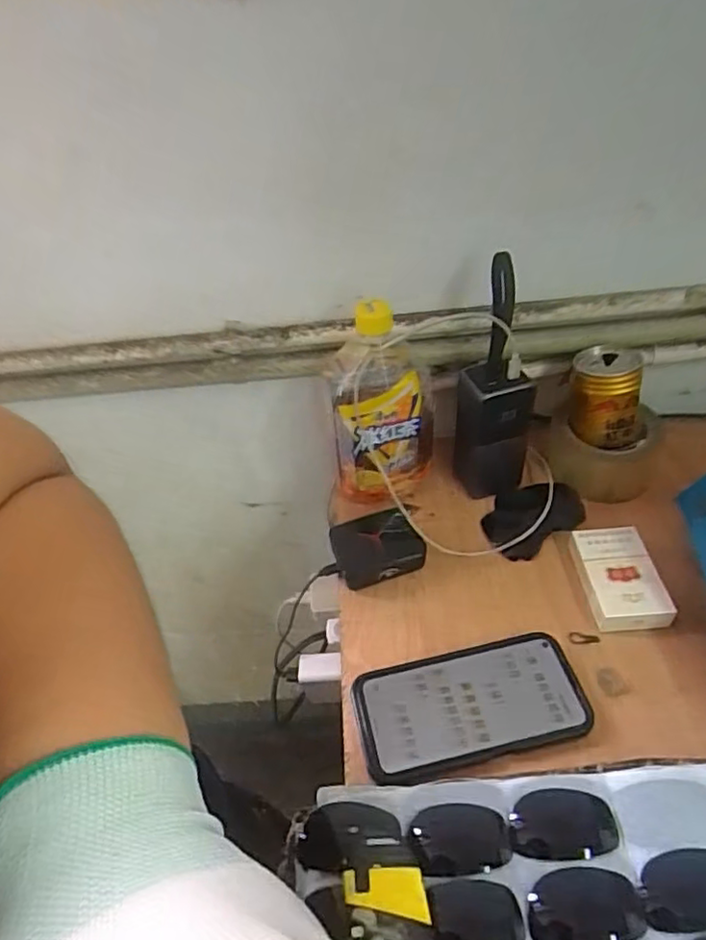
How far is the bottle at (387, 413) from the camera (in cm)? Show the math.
Edges: (369, 299), (385, 499)
Real span across the view ≈ 18.4 cm
Span in pixels = √((385 - 369)² + (499 - 299)²) = 201 px
Focal length ≈ 610 px
Distance = focal length × real span / span in pixels = 610 × 18.4 / 201 = 55.8 cm
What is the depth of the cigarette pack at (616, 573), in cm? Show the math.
Edges: (603, 528), (641, 631)
Real span across the view ≈ 9.2 cm
Span in pixels = √((641 - 603)² + (631 - 528)²) = 110 px
Distance = focal length × real span / span in pixels = 610 × 9.2 / 110 = 51.0 cm
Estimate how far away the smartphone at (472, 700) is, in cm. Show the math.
Edges: (359, 736), (578, 681)
Real span across the view ≈ 16.7 cm
Span in pixels = √((578 - 359)² + (736 - 681)²) = 226 px
Distance = focal length × real span / span in pixels = 610 × 16.7 / 226 = 45.1 cm
